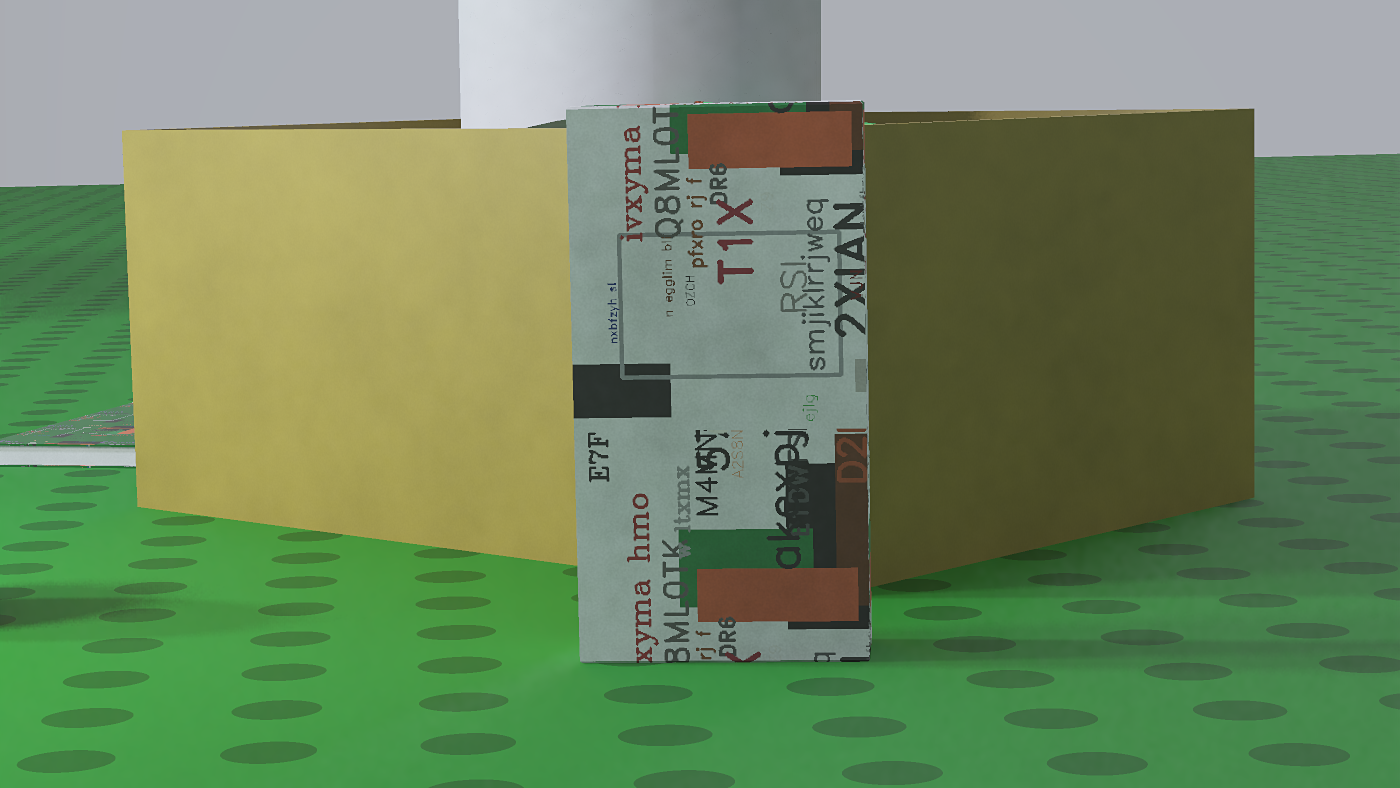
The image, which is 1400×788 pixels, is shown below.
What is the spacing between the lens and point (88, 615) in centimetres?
104.6

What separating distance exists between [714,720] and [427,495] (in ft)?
1.159

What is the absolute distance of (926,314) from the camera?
108.6 centimetres

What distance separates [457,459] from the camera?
3.839 ft

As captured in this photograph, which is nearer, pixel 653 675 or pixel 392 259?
pixel 653 675

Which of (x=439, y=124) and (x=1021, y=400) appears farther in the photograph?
(x=439, y=124)

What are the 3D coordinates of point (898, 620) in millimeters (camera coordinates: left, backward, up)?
(-69, -1004, -79)

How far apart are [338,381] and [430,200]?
97 mm

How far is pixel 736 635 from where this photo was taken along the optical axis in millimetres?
936

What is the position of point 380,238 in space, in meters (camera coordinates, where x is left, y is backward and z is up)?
(0.131, -1.188, 0.064)

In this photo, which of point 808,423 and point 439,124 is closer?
point 808,423

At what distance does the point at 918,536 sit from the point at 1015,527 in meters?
0.063

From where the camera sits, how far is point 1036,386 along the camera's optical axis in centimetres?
114.3

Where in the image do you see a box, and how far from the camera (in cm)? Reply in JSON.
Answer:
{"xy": [720, 381], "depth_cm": 92.8}

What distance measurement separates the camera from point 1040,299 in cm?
114.1

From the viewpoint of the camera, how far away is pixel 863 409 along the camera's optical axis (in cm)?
92.5

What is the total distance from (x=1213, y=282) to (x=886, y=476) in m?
0.235

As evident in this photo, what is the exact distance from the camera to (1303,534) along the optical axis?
1.170 metres
